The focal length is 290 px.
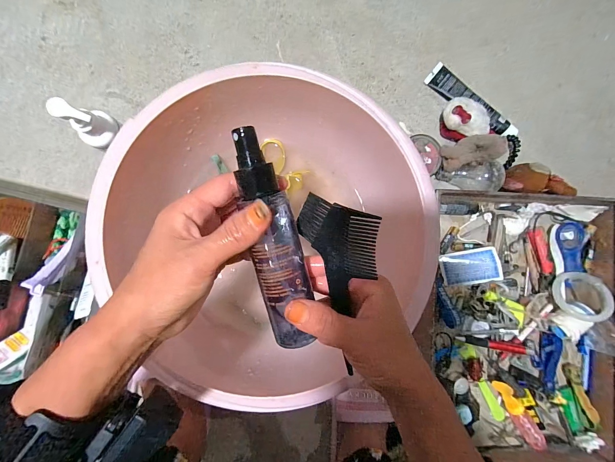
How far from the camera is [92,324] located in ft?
0.557

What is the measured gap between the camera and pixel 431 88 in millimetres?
490

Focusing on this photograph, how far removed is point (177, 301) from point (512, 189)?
0.495 m

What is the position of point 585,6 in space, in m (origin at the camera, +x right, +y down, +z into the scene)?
(0.510, -0.411, 0.537)

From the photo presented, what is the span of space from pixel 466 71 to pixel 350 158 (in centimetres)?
28.0

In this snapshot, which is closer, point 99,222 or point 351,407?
point 99,222

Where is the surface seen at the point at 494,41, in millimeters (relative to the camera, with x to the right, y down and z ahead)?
(326, -330, 509)

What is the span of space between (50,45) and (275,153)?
1.211 feet

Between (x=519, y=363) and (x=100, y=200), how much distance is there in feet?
2.139

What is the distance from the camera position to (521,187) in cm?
44.4

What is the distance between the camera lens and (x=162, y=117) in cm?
31.2

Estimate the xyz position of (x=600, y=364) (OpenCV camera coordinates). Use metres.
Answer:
(0.482, 0.220, 0.480)

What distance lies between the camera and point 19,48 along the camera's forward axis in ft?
1.408

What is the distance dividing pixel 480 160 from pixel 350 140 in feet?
0.614

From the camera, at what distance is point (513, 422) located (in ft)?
1.571

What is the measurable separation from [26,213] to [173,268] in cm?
36.4

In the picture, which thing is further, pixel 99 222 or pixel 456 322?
pixel 456 322

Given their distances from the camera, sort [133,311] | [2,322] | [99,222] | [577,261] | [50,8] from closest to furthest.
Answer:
[133,311] < [99,222] < [2,322] < [50,8] < [577,261]

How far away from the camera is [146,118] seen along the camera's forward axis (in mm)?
303

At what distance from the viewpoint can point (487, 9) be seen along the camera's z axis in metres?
0.514

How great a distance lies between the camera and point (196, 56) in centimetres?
45.4

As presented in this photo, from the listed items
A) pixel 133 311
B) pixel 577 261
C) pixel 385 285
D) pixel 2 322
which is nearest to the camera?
pixel 133 311

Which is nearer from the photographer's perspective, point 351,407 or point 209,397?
point 209,397
